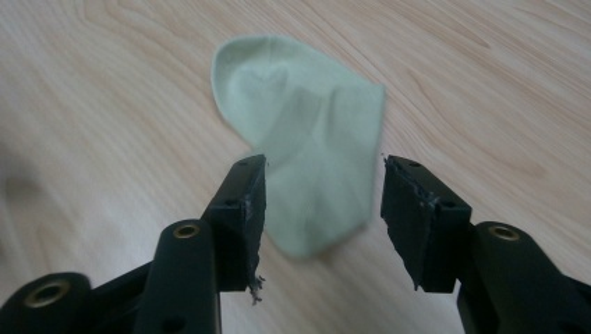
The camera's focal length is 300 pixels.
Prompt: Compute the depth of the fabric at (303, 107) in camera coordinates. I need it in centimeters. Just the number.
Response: 17.7

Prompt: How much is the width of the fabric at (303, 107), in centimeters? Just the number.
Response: 7.8

